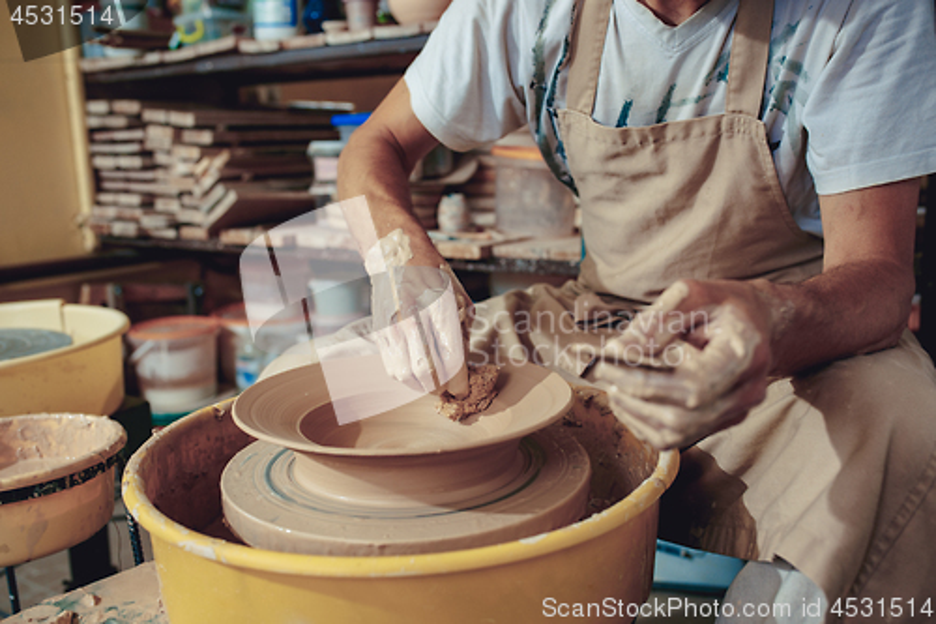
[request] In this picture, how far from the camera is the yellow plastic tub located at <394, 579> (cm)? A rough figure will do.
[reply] 87 centimetres.
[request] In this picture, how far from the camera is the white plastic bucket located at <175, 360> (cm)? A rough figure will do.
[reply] 178 centimetres.
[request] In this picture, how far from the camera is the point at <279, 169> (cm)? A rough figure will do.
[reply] 201 centimetres.
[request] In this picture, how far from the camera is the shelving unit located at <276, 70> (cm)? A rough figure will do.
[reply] 195 centimetres.
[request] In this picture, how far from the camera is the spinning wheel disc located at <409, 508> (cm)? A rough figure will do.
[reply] 95 centimetres.
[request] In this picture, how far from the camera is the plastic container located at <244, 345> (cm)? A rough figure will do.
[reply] 189 centimetres.
